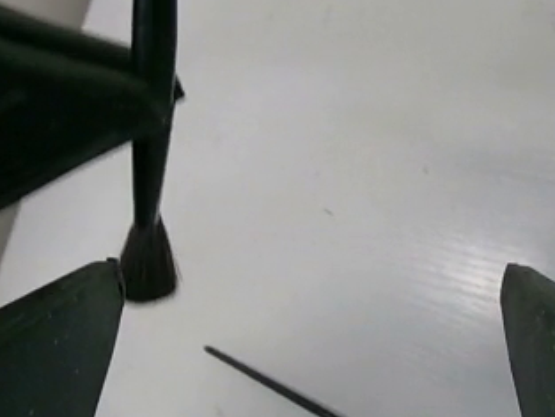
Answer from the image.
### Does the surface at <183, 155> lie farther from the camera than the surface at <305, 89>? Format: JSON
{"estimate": true}

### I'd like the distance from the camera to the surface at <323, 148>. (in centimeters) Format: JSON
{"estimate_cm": 48.6}

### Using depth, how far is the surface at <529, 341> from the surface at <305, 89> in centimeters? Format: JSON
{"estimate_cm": 40.4}

